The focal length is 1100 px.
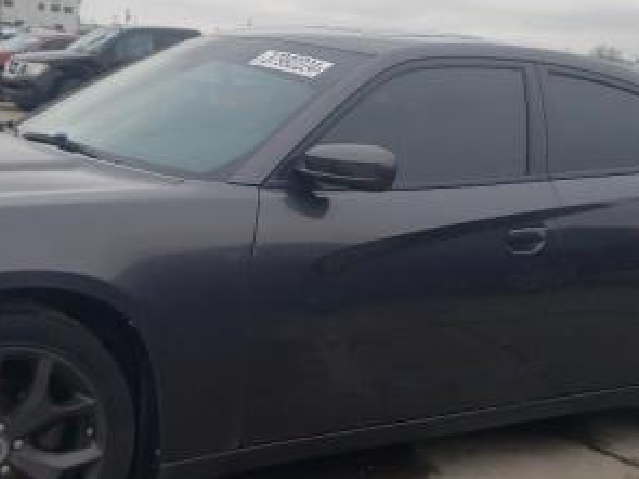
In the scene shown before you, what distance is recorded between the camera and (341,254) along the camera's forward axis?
3.19m

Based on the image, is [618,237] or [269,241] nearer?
[269,241]

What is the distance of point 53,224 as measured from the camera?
2.72m

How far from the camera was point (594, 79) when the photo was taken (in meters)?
4.15

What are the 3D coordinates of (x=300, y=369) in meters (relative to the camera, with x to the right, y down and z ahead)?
(-0.06, 0.37, 3.16)

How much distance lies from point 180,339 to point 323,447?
66cm

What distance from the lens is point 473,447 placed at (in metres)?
4.21

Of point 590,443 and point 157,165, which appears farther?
point 590,443

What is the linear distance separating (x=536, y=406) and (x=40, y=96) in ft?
43.7

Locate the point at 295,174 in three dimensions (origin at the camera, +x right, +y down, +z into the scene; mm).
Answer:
(-70, -188, 3184)

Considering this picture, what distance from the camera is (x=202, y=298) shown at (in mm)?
2930

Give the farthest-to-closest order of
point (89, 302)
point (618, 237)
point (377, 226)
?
point (618, 237) → point (377, 226) → point (89, 302)

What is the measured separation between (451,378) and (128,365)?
1125mm

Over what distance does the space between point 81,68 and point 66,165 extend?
13.4m

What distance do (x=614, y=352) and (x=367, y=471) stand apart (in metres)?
0.98

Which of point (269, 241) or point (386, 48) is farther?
point (386, 48)

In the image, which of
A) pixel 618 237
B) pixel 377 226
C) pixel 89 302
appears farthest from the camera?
pixel 618 237

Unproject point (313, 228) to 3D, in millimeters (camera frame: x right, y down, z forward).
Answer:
(-20, -31, 3154)

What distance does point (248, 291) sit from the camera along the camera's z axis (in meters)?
3.01

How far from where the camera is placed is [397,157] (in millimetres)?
3490

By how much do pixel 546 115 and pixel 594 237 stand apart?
1.49ft

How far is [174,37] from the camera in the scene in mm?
17224

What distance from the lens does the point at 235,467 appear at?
10.2 feet
